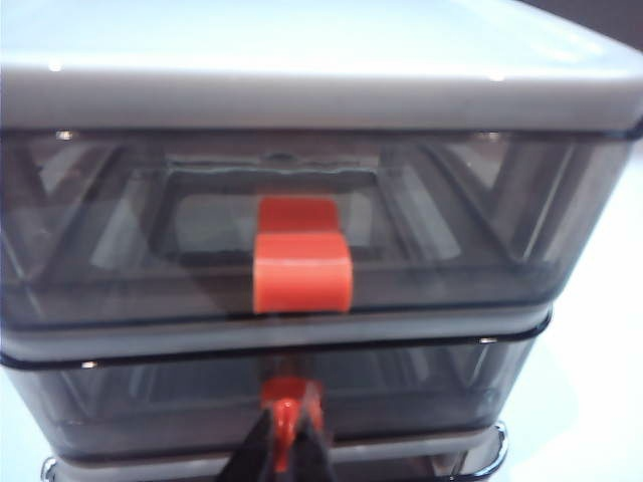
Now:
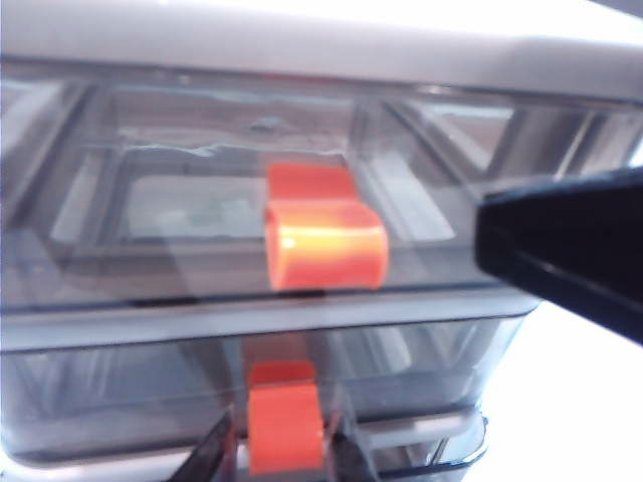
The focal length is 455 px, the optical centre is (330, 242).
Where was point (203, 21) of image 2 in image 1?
[189, 86]
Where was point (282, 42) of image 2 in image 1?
[258, 98]
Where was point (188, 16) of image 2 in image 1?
[177, 83]
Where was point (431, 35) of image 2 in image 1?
[393, 82]
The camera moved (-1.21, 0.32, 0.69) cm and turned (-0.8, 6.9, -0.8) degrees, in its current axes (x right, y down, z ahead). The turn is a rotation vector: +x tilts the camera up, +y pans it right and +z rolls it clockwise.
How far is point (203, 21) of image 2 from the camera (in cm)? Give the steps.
Same point in image 1: (189, 86)
Lens distortion: small
Corrected for the turn = (189, 86) rotated by (0.8, -6.9, 0.8) degrees = (128, 69)
Disparity in x = 128 - 203 = -75 px
Pixels from centre = 128 - 330 = -202 px
Depth = (focal length * move right - pixels from centre * move ahead) / disparity = (455 * (-1.21) - (-202) * 0.69) / (-75) = (-550.55 - (-139.38)) / (-75) = -411.17 / (-75) = 5.5 cm
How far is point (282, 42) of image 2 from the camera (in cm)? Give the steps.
Same point in image 1: (258, 98)
Lens distortion: small
Corrected for the turn = (258, 98) rotated by (0.8, -6.9, 0.8) degrees = (202, 86)
Disparity in x = 202 - 282 = -80 px
Pixels from centre = 202 - 330 = -128 px
Depth = (focal length * move right - pixels from centre * move ahead) / disparity = (455 * (-1.21) - (-128) * 0.69) / (-80) = (-550.55 - (-88.32)) / (-80) = -462.23 / (-80) = 5.8 cm
